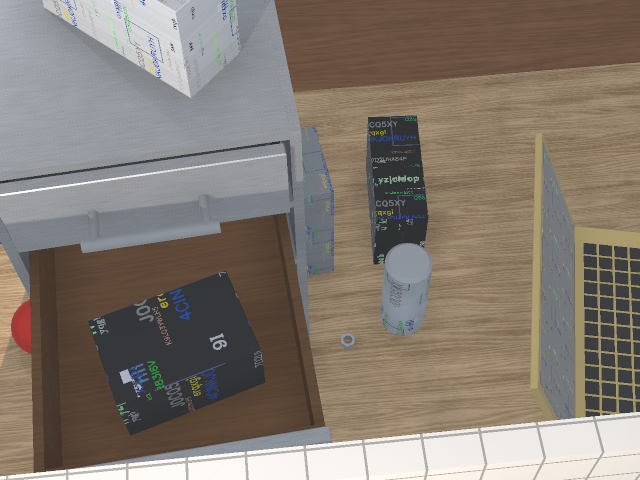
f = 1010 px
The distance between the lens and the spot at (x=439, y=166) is 1.35 m.
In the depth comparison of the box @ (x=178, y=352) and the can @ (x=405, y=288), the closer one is the box.
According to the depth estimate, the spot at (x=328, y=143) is 1.38 m from the camera.
